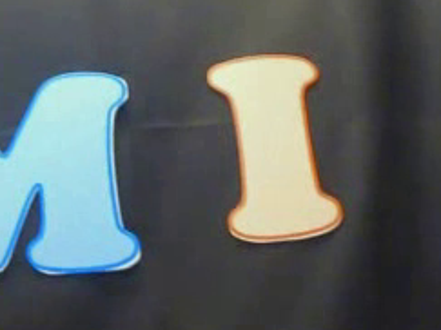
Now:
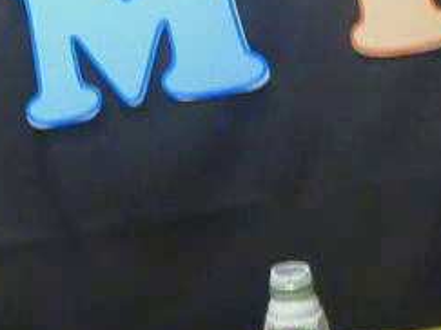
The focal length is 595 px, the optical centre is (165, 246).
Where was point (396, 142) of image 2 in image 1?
[262, 327]
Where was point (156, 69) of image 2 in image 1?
[23, 237]
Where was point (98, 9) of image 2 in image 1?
out of view
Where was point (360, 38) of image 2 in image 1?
[238, 223]
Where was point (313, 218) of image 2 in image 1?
out of view
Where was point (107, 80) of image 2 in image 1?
out of view
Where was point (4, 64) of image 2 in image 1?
out of view
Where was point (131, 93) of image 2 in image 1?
out of view
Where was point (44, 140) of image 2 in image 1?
out of view
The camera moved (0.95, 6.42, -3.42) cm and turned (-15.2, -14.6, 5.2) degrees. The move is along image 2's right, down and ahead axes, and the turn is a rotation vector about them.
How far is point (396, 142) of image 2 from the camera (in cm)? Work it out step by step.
Match in image 1: (262, 327)
Lens distortion: too large to triangulate
Depth ≈ 76.2 cm
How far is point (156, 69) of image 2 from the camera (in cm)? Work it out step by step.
Match in image 1: (23, 237)
Lens distortion: too large to triangulate
Depth ≈ 77.5 cm
